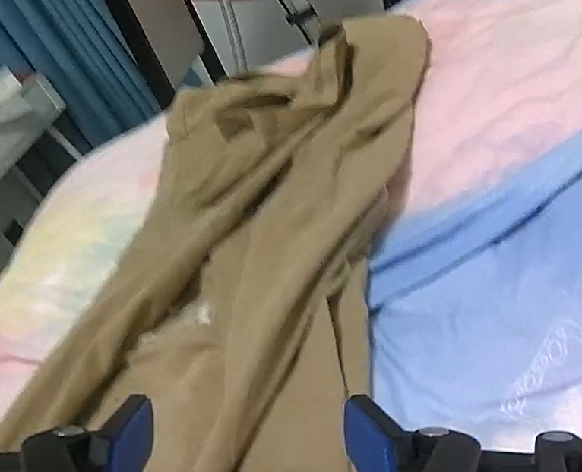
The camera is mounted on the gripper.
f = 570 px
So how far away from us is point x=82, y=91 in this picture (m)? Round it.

2.2

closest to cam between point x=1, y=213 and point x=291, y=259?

point x=291, y=259

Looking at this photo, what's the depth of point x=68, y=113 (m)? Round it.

2.3

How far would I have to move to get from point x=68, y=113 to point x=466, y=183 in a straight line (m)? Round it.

2.3

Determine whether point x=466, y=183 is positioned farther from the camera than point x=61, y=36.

no

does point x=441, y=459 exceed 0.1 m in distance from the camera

no

